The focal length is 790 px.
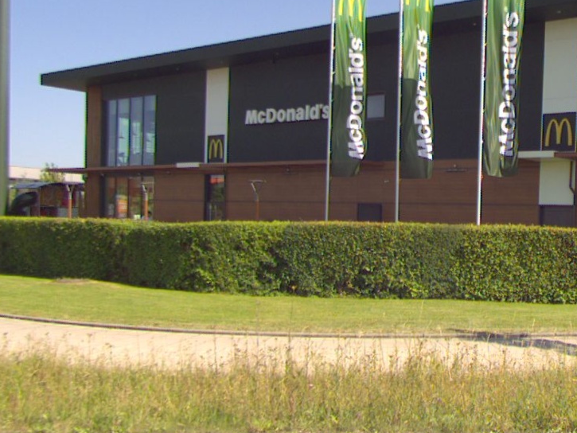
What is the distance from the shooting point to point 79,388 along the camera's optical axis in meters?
8.18

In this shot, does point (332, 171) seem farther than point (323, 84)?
No

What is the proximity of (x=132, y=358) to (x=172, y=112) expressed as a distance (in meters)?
35.2

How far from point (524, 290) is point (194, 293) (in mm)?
6972

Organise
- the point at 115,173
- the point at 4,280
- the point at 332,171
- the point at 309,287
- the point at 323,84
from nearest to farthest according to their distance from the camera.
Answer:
the point at 309,287 → the point at 4,280 → the point at 332,171 → the point at 323,84 → the point at 115,173

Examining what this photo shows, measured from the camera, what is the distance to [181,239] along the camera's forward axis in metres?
17.8

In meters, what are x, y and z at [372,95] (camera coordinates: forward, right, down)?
(33.75, 3.57, -4.93)

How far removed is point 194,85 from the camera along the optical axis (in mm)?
41537

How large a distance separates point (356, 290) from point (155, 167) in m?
26.2

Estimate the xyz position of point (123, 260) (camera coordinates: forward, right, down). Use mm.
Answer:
(19448, -3755, 1016)

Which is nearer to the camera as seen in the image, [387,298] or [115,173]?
[387,298]

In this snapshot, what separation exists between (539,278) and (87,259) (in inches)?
432

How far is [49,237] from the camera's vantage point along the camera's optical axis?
21801mm

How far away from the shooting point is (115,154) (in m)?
46.9

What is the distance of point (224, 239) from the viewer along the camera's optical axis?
17267 mm

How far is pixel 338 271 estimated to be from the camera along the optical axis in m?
16.9

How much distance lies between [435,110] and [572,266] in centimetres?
1489

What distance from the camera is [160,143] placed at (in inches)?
1710

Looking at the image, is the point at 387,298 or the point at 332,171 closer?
the point at 387,298

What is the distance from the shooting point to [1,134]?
1946 inches

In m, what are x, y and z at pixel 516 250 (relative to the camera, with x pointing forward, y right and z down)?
(16.34, 4.85, 0.69)

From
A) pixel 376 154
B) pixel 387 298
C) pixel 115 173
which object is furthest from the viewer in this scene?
pixel 115 173

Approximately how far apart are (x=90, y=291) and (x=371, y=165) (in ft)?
58.3
